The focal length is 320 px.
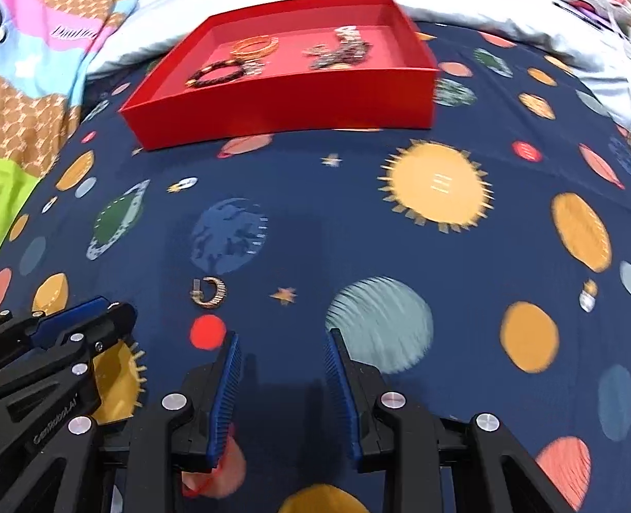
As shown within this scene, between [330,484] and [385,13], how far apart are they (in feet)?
1.485

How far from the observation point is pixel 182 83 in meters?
0.287

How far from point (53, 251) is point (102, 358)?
0.415ft

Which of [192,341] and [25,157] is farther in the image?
[25,157]

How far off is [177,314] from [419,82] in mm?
203

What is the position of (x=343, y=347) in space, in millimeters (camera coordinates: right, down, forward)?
(10, 32, 109)

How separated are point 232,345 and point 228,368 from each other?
1.3 cm

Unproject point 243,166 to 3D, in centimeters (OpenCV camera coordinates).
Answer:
(-4.9, -6.2, 21.3)

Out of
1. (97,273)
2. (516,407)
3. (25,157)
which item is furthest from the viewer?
(25,157)

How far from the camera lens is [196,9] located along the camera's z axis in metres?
0.397

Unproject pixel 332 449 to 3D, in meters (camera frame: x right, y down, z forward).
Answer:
(0.009, 0.083, 0.121)

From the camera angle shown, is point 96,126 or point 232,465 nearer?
point 232,465

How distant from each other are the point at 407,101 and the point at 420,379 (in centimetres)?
16.9

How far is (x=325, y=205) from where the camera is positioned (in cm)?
18.6

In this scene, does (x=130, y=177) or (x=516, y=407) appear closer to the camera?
(x=516, y=407)

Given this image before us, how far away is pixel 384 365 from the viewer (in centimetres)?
13.8

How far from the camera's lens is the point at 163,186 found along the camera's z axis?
0.217 metres

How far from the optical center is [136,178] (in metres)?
0.228

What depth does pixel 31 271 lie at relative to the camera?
0.198 meters

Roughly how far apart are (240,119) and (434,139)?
0.140 metres

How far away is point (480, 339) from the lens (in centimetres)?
13.6

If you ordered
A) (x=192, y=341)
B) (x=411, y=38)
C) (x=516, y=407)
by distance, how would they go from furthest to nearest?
(x=411, y=38), (x=192, y=341), (x=516, y=407)

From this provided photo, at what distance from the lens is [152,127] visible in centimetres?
22.0
